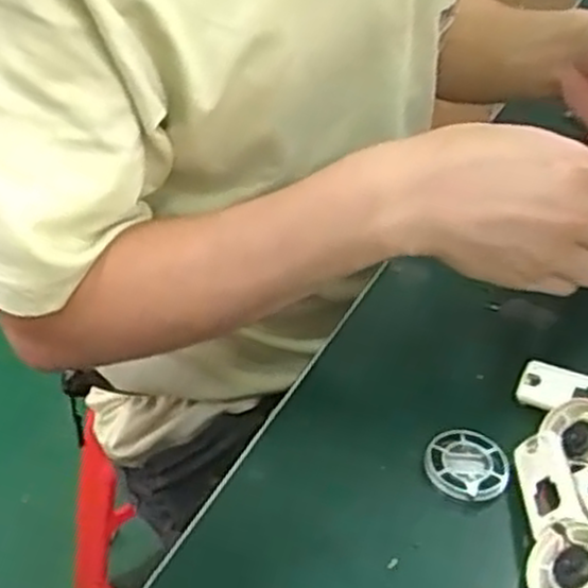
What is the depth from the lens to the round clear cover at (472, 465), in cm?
42.0
